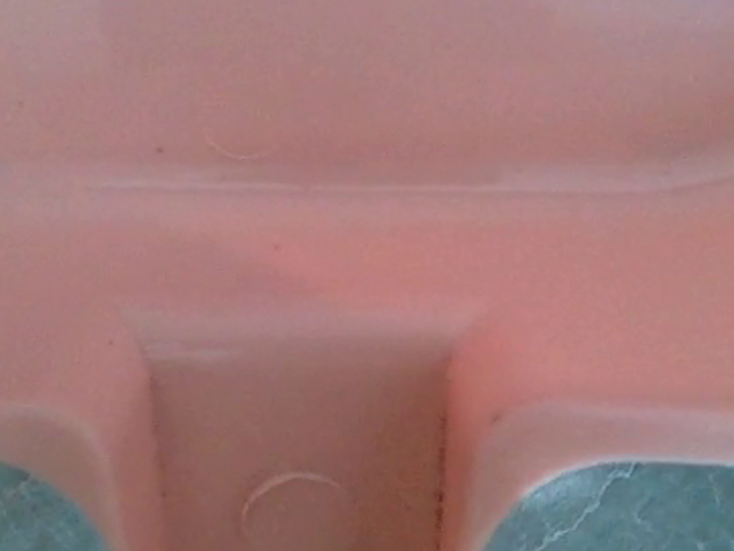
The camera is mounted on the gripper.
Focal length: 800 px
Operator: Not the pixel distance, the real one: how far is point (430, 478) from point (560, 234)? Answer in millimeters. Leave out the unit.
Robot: 24
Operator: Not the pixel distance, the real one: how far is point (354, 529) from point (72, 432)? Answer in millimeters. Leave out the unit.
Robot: 26
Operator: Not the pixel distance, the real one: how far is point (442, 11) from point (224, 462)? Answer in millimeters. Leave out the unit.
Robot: 42
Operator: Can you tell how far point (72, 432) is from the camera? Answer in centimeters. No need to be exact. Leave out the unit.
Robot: 5
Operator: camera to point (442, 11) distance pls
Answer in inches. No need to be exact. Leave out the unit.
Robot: 3
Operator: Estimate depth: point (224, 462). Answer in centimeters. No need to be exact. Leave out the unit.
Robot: 6
